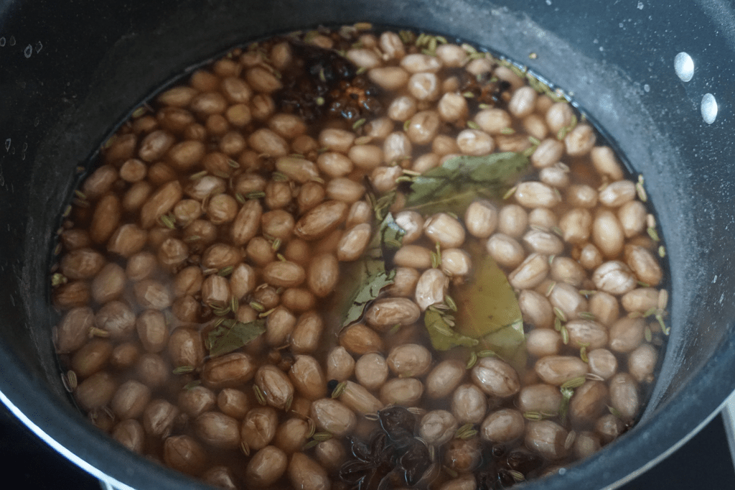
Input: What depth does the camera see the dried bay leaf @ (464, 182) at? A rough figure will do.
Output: 31 cm
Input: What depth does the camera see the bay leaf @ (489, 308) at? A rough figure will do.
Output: 29 cm
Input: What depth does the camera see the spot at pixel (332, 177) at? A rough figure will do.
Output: 31 cm
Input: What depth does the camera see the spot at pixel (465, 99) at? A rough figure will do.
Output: 33 cm
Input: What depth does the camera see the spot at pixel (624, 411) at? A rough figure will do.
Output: 28 cm
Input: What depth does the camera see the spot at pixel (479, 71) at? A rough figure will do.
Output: 34 cm
